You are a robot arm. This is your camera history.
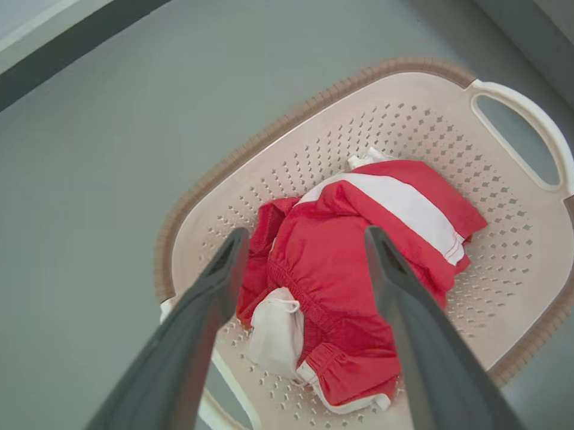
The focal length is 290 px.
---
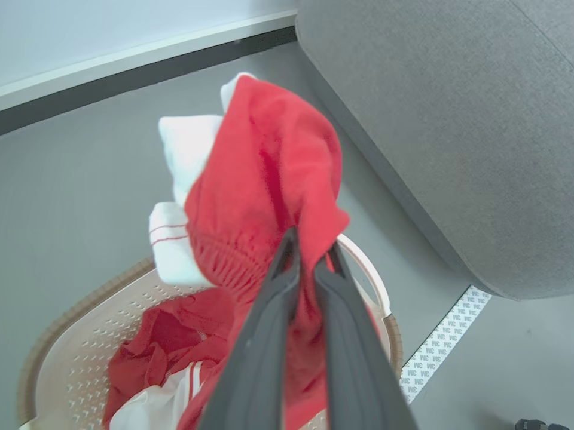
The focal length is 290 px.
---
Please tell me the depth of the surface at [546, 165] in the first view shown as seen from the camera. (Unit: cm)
The surface at [546, 165] in the first view shown appears at a camera distance of 34.3 cm.
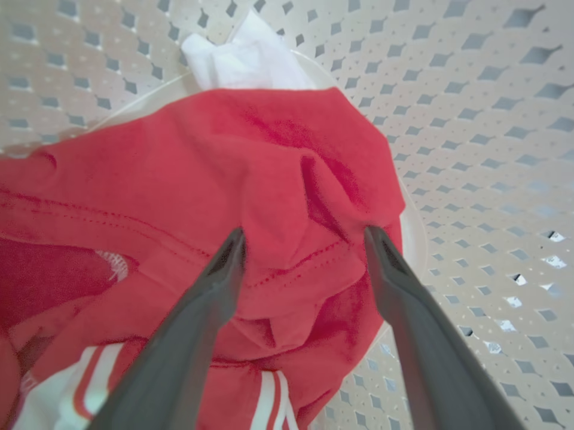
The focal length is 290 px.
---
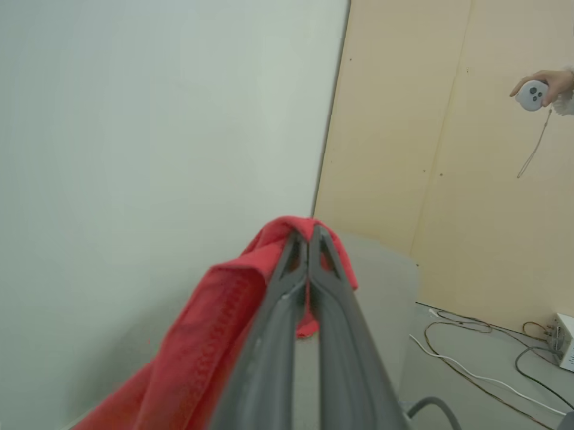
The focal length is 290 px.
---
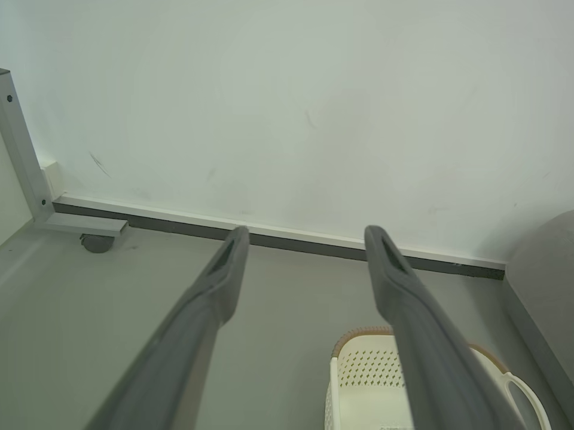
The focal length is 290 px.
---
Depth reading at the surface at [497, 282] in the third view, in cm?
The depth of the surface at [497, 282] in the third view is 12.0 cm.
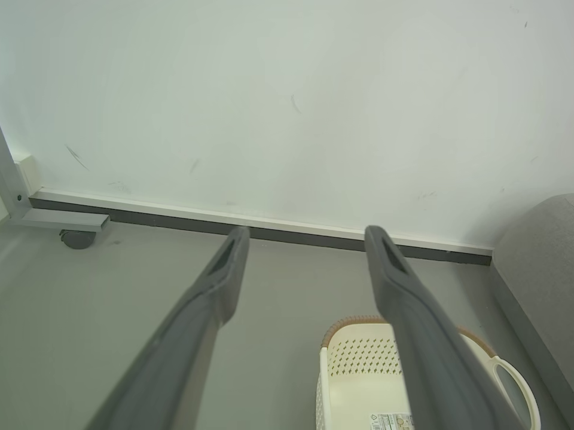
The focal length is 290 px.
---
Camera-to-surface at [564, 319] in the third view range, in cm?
Relative to the camera, the surface at [564, 319] in the third view sits at a depth of 9.8 cm.
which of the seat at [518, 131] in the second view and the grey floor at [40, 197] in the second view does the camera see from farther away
Of the seat at [518, 131] in the second view and the grey floor at [40, 197] in the second view, the more remote from the camera is the grey floor.
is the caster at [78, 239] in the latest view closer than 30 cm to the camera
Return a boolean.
False
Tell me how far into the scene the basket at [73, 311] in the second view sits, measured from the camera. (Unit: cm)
Relative to the camera, the basket at [73, 311] in the second view sits at a depth of 22.6 cm.
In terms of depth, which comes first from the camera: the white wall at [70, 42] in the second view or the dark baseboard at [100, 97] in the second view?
Checking the white wall at [70, 42] in the second view against the dark baseboard at [100, 97] in the second view, the one with less depth is the white wall.
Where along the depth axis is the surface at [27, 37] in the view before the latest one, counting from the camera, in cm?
Seen from the camera, the surface at [27, 37] in the view before the latest one lies at a depth of 55.4 cm.
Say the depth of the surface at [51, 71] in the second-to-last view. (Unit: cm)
Looking through the camera, the surface at [51, 71] in the second-to-last view is about 58.5 cm away.
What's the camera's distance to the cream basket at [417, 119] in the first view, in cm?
Seen from the camera, the cream basket at [417, 119] in the first view lies at a depth of 26.0 cm.
